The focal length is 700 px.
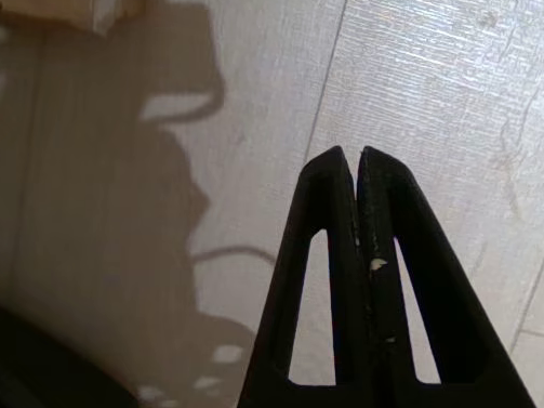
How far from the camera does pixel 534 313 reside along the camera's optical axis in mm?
561

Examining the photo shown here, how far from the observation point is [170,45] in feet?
1.654

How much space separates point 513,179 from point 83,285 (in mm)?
348

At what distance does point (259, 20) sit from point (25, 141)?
199 millimetres

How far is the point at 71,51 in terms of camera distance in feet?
1.670

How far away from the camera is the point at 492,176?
52.4 cm

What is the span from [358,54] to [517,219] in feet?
0.585

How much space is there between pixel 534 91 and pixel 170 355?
1.169 feet

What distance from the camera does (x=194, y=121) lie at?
0.521 metres

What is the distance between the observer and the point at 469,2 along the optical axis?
48.2cm

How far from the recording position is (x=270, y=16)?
49.3 cm

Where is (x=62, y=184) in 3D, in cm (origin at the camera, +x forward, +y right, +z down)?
(54.2, -16.1, -1.5)

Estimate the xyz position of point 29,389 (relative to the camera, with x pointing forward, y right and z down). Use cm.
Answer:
(41.1, -14.0, 10.7)

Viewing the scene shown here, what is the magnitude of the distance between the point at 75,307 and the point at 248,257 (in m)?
0.149

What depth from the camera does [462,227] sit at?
0.538 meters

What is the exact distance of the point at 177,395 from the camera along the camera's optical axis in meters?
0.598

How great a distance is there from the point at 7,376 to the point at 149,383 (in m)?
0.214

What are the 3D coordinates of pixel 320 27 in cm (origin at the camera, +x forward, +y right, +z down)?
(49.4, 3.5, -12.5)
